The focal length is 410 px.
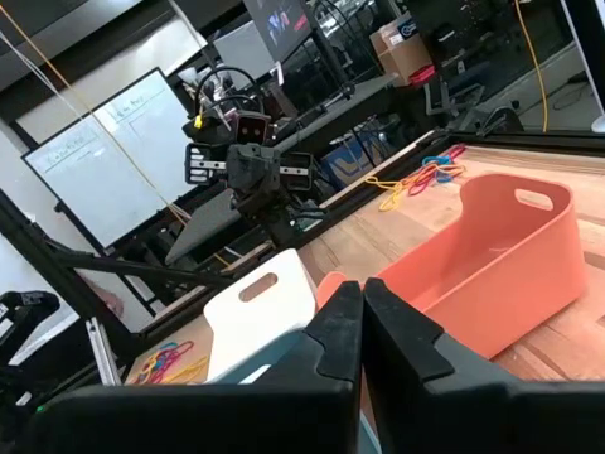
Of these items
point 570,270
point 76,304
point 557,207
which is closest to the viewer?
point 570,270

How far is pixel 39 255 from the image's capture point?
2.344 ft

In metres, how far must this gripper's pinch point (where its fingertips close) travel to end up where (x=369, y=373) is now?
0.023

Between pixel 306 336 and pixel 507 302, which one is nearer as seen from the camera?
pixel 306 336

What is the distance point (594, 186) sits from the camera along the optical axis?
403 millimetres

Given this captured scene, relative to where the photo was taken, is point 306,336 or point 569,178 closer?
point 306,336

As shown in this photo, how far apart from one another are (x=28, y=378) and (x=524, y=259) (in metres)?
0.907

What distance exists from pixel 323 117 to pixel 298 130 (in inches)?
3.19

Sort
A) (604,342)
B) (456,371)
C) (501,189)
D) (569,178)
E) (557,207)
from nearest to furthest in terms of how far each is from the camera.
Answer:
1. (456,371)
2. (604,342)
3. (557,207)
4. (501,189)
5. (569,178)

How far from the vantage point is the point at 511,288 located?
0.272 metres

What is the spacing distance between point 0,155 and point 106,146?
667 millimetres

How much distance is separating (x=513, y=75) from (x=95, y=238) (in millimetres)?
3596

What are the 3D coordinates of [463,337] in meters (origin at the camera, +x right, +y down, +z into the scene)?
(0.113, 0.077, 0.279)

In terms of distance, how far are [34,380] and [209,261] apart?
465mm

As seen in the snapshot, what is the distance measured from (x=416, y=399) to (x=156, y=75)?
3.492 metres

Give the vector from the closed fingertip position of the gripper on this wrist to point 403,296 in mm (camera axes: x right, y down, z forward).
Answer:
(86, 52, 301)

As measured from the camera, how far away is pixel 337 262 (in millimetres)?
617

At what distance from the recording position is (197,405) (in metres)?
0.036

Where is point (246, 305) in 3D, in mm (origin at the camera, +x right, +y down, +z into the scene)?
(-73, 104, 545)

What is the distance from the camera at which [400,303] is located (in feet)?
0.292

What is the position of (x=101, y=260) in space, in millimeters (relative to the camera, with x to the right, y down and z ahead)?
(-355, 59, 746)

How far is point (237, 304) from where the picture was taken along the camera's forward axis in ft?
1.779

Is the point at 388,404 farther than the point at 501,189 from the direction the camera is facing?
No

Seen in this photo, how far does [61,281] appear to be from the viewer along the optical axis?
73.0 centimetres

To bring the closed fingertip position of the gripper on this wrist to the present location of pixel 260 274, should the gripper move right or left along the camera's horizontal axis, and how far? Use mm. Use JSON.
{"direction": "left", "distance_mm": 71}

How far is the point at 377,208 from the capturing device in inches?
28.26

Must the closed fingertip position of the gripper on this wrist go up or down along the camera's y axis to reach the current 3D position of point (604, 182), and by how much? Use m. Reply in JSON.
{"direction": "up", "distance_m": 0.064}
